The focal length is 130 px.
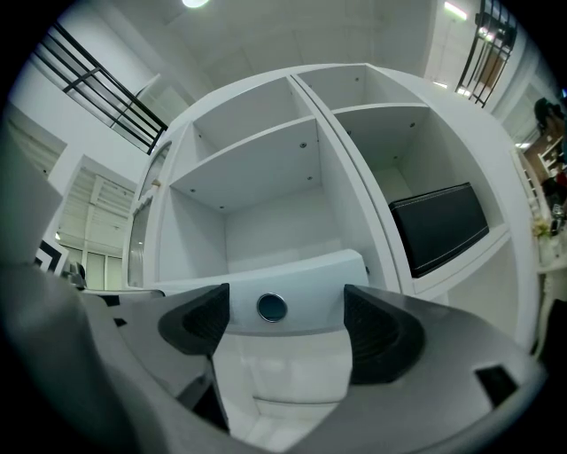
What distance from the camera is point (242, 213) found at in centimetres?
48.7

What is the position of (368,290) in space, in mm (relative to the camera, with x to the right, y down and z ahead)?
(48, 39, 65)

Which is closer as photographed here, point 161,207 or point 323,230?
point 161,207

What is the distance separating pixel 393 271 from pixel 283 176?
33.2cm

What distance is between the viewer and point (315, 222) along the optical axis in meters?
0.406

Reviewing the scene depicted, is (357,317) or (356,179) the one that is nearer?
(357,317)

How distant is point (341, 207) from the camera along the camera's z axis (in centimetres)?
25.7

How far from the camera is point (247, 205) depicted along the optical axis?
476 millimetres

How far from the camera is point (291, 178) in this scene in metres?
0.378

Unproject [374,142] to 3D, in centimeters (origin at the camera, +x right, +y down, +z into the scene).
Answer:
(22.4, -20.5, 27.0)

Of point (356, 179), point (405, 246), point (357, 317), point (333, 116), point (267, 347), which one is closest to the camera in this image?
point (357, 317)

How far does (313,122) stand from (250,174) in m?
0.193

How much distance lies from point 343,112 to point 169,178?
0.445m

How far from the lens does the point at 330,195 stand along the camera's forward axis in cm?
34.4

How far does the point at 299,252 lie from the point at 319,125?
32.5 centimetres

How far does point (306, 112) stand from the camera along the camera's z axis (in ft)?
0.874

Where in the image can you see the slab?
[292, 276]

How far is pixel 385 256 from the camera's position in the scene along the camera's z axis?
125 millimetres
